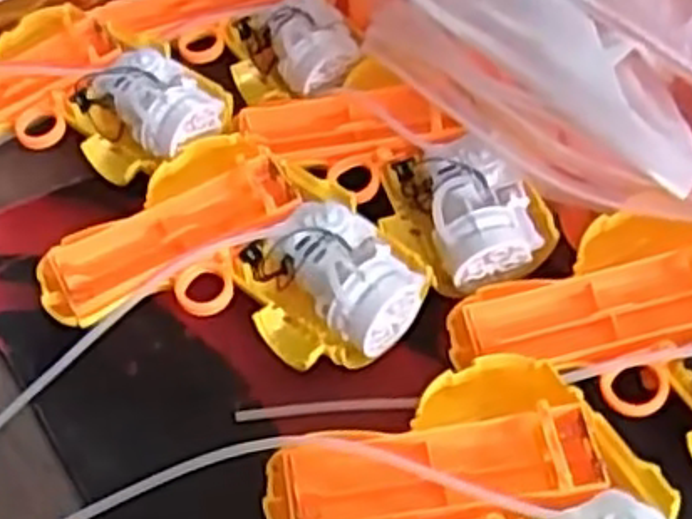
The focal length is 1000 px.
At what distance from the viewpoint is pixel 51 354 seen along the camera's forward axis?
16.08 inches

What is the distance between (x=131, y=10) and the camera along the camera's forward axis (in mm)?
547

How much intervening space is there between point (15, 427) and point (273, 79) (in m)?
0.235

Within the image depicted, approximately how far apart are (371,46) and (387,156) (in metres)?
0.058

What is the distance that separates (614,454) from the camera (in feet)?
1.198

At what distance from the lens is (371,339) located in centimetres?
39.9

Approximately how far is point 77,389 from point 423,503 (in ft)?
0.492

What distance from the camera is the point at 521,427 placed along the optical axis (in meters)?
0.375

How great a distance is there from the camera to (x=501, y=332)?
16.59 inches

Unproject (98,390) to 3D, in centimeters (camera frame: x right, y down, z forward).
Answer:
(-10.4, 5.5, 40.7)

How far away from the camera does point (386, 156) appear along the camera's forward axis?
467 millimetres

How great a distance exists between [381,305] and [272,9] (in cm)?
20.5

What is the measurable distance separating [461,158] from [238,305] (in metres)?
0.118

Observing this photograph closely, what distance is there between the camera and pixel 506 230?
0.420 meters

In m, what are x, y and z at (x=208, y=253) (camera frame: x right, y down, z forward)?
(-0.059, -0.002, 0.419)

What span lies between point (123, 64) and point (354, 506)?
0.245m

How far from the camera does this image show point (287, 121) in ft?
1.612

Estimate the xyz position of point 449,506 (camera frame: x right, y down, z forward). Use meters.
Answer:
(0.035, 0.086, 0.353)
